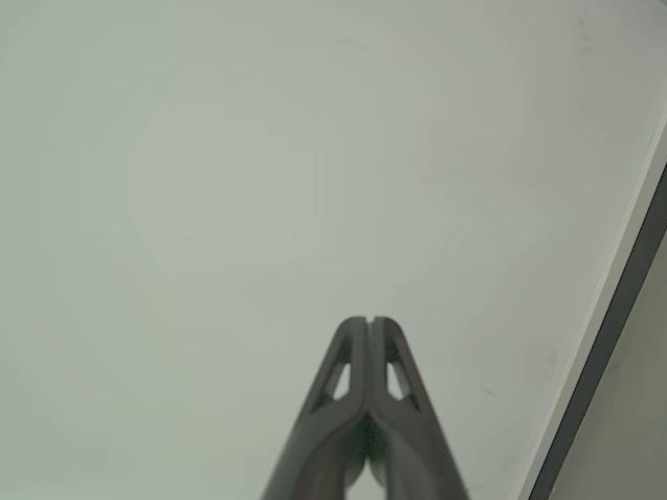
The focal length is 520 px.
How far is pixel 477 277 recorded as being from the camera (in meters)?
0.758

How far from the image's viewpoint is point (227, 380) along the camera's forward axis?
2.779 ft

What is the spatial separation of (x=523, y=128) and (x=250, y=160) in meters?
0.351

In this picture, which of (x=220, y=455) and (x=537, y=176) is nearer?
(x=537, y=176)

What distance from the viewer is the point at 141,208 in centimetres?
71.2

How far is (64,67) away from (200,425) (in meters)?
0.583

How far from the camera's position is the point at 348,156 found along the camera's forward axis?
677 millimetres

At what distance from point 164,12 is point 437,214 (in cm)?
40.6

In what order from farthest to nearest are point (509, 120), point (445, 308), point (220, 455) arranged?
point (220, 455)
point (445, 308)
point (509, 120)

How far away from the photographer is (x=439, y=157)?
675 millimetres

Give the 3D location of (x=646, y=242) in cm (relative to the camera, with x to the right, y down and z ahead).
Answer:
(45.7, -1.3, 71.9)

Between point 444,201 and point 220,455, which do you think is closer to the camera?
point 444,201

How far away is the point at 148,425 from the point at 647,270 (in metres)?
0.863

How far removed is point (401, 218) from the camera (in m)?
0.714

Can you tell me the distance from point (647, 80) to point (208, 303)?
2.191 feet

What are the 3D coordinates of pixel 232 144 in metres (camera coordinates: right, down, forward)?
(-0.127, -0.131, 0.673)

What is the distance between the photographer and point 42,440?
90.8cm

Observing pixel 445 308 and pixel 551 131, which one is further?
pixel 445 308

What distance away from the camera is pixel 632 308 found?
77.4cm

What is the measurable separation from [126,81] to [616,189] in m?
0.646

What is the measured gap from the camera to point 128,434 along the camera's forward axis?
0.903 m

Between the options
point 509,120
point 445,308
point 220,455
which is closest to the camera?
point 509,120

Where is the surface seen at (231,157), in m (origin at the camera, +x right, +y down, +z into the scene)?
(-0.130, -0.116, 0.679)
